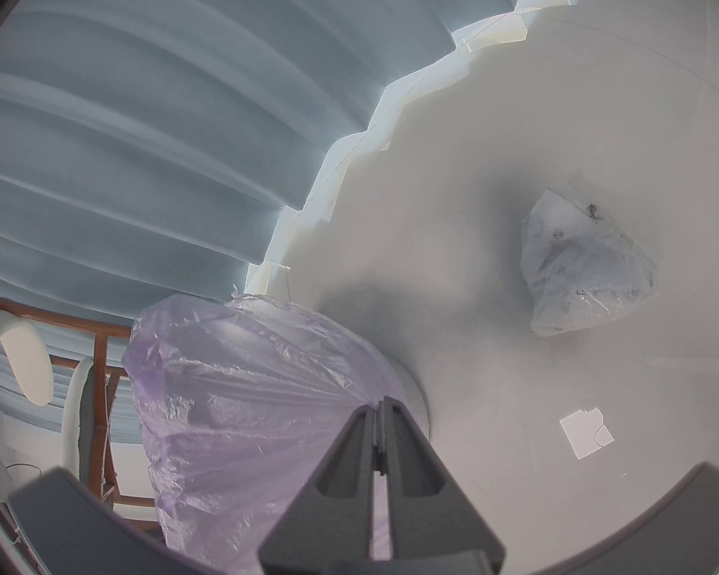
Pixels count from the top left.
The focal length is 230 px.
Query: Estimate how far from the lens point <559, 140> is. (Unit: cm) Use a full sentence.
Result: In this image, the depth of point <559, 140> is roughly 18.3 cm.
Query: Let me know the depth of point <500, 439>. (Unit: cm) Use a full sentence.
Result: From where the picture was taken, point <500, 439> is about 17.3 cm away.
Query: quick q: point <439, 426> under 10 cm from the cam? (yes/no)
Result: No.
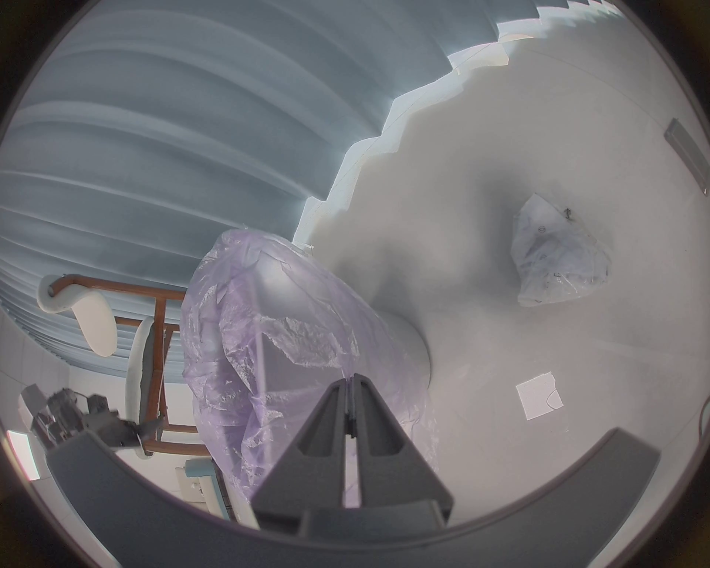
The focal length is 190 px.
Query: Estimate how far from the lens point <490, 151> is. (Unit: cm) Use a full sentence.
Result: In this image, the depth of point <490, 151> is roughly 22.9 cm.
Query: Let me know the depth of point <197, 166>. (Unit: cm) Use a full sentence.
Result: From where the picture was taken, point <197, 166> is about 34.8 cm away.
Query: quick q: point <284, 134> under 10 cm from the cam? (yes/no)
Result: No.
